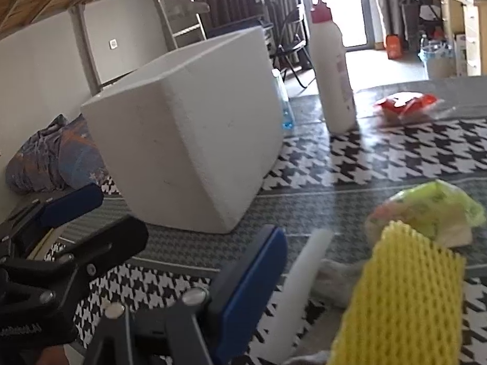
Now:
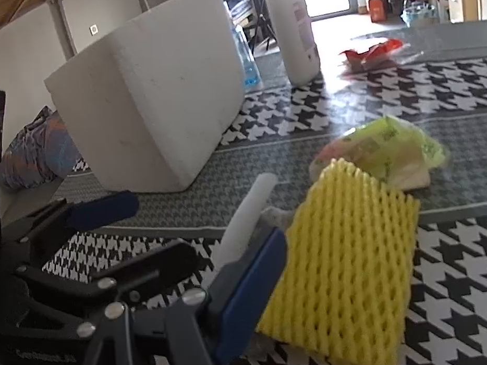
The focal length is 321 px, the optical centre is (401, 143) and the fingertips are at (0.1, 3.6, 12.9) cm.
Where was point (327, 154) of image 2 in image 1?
[381, 213]
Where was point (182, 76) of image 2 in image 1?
[229, 123]
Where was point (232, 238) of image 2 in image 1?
[294, 287]
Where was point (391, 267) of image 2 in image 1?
[447, 316]
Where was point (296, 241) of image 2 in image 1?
[366, 295]
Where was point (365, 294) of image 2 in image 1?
[428, 340]
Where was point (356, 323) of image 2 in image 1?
[421, 364]
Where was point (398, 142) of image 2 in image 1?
[446, 204]
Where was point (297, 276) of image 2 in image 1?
[369, 325]
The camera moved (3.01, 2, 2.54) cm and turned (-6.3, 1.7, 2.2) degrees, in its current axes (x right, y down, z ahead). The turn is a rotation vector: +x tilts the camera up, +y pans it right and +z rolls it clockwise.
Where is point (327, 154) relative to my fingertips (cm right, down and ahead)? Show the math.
Match in image 1: (381, 213)
Lens distortion: small
With the camera's turn undone = (381, 213) rotated by (6.3, -1.7, -2.2) degrees = (374, 178)
Parallax in x = 374 - 327 = 47 px
Pixels from centre = 374 - 401 = -27 px
Depth = (focal length · move right - pixels from centre · move ahead) / parallax = (321 · 3.01 - (-27) · 2.54) / 47 = (966.21 - (-68.58)) / 47 = 1034.79 / 47 = 22.0 cm
Right of the camera ≈ -5.2 cm
Down from the camera ≈ 0.7 cm
Offset = (right, down, depth) - fingertips = (-5.2, 0.7, 22.0) - (0.1, 3.6, 12.9) = (-5.3, -2.9, 9.1) cm
Would closing now pinch that exact spot? no
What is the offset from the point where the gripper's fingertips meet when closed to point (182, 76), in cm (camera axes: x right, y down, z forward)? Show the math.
Match in image 1: (229, 123)
Lens distortion: too large to triangulate
Depth by eye ≈ 24.3 cm
Right of the camera ≈ -20.5 cm
Down from the camera ≈ -6.3 cm
Offset = (right, down, depth) - fingertips = (-20.5, -6.3, 24.3) - (0.1, 3.6, 12.9) = (-20.6, -9.9, 11.4) cm
Would closing now pinch that exact spot? no
